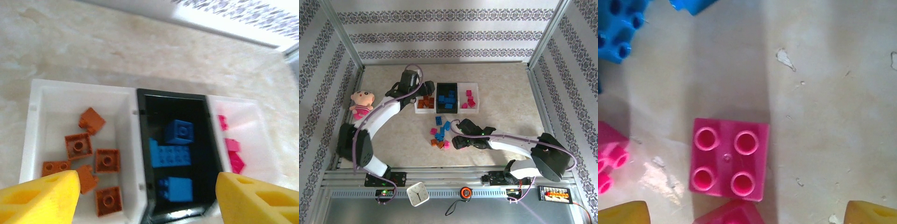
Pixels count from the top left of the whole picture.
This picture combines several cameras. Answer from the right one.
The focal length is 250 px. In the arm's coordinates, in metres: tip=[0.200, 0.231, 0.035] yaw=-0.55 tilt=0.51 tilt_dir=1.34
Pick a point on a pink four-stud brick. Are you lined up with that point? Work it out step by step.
Pink four-stud brick: at (729, 167)
Where the gripper would land: (751, 207)
Gap right in the image ≈ -0.008 m
Gap up in the image ≈ 0.017 m
Image right, in the arm's axes = (cos(yaw), sin(yaw)) = (cos(-0.55), sin(-0.55)) = (0.853, -0.523)
Image up, in the arm's axes = (-sin(yaw), cos(yaw)) = (0.523, 0.853)
Move = gap right · image right + gap up · image up = -0.008 · (0.853, -0.523) + 0.017 · (0.523, 0.853) = (0.002, 0.019) m
New position = tip + move = (0.200, 0.231) + (0.002, 0.019) = (0.202, 0.250) m
Distance to move = √(0.002² + 0.019²) = 0.019 m
Lined up (within 0.02 m)? 0.019 < 0.02, so yes
